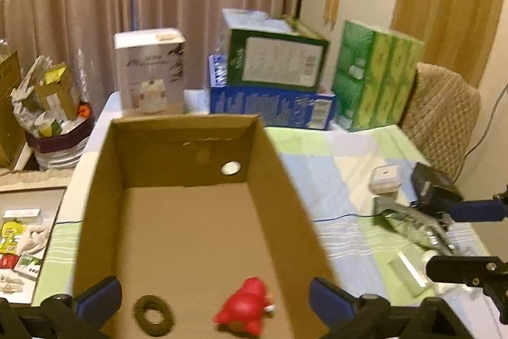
Query: What's your best estimate of how long the red toy is?
Result: ~6.9cm
Query: Need depth of the cardboard box from the camera.
Result: ~29.6cm
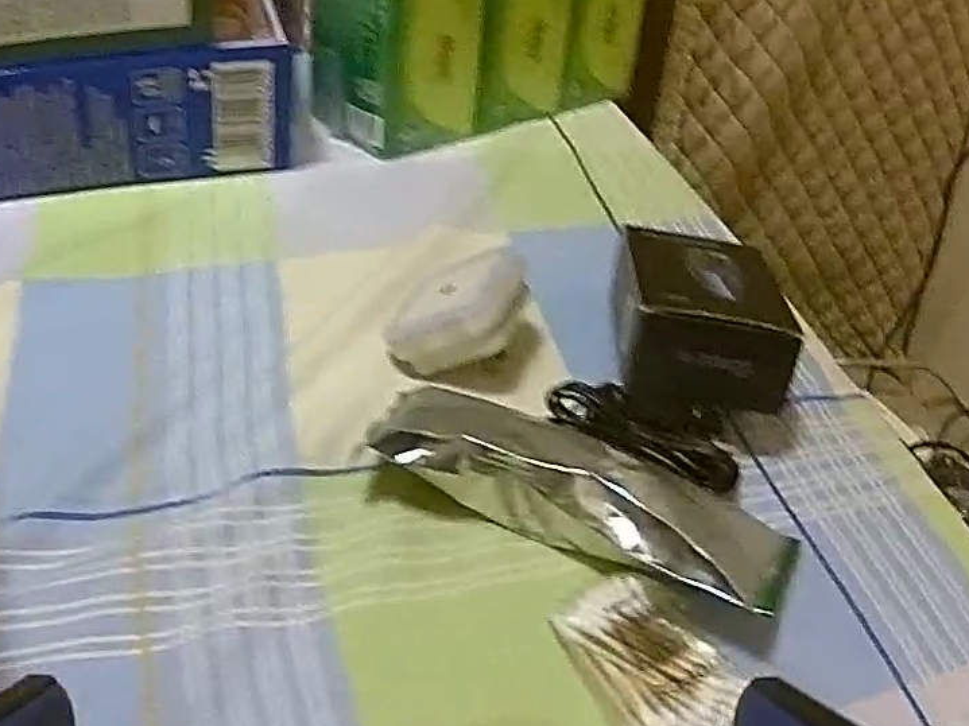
Query: Need depth of the blue carton from the camera.
Result: ~56.1cm
